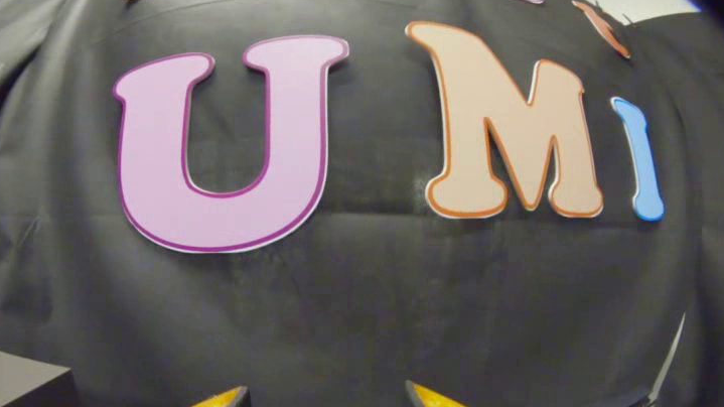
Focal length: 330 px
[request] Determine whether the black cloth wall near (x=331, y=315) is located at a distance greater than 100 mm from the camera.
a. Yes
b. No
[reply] a
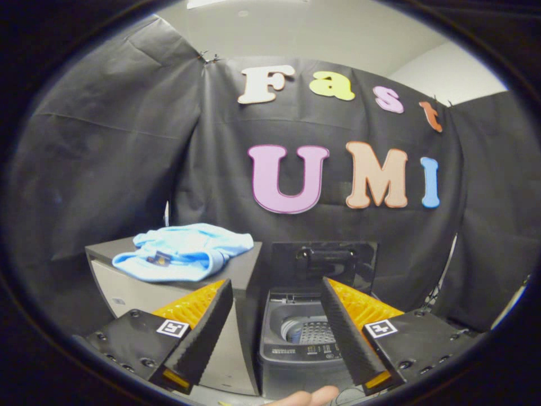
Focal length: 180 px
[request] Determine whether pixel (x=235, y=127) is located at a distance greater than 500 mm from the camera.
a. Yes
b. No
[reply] a
